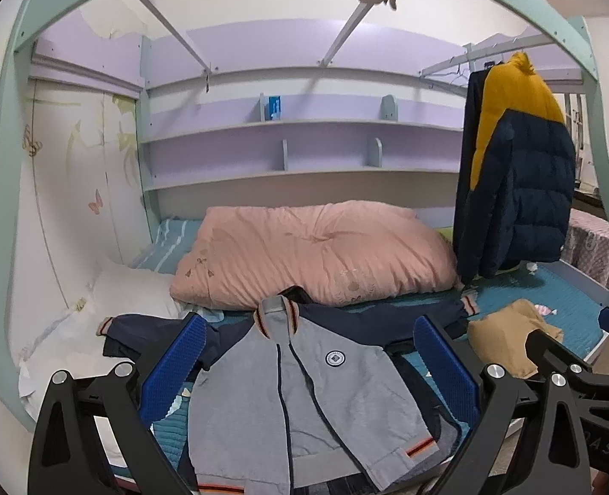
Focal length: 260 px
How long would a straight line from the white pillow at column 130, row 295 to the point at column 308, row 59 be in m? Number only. 1.265
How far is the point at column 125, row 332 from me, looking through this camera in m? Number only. 0.526
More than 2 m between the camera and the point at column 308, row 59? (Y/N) N
